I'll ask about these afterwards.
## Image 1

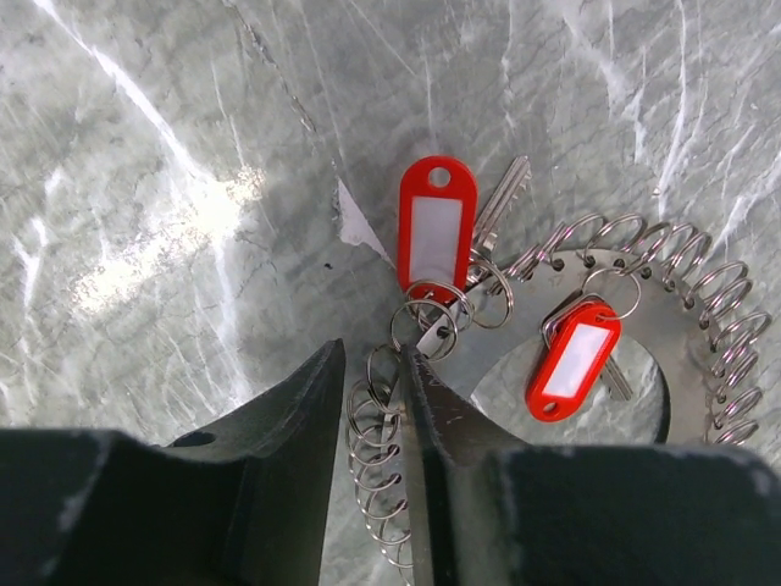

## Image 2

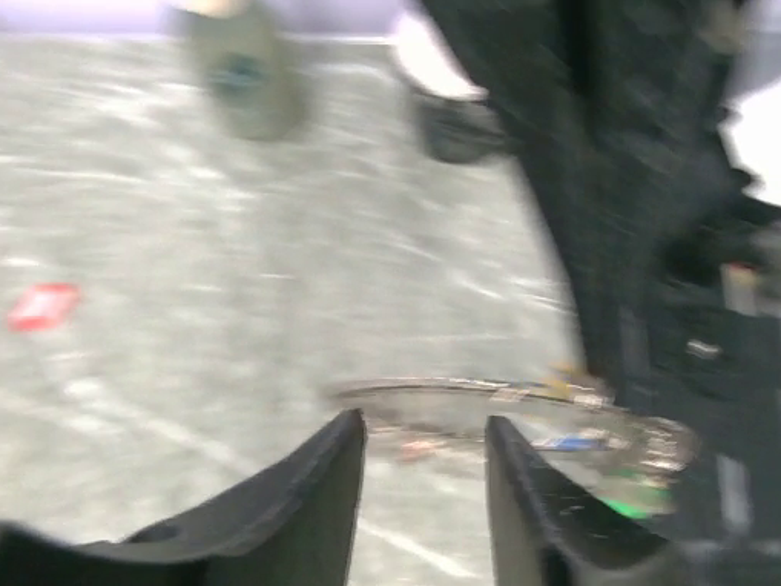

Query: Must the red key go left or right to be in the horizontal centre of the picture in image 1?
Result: left
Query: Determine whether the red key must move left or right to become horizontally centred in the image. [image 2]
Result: right
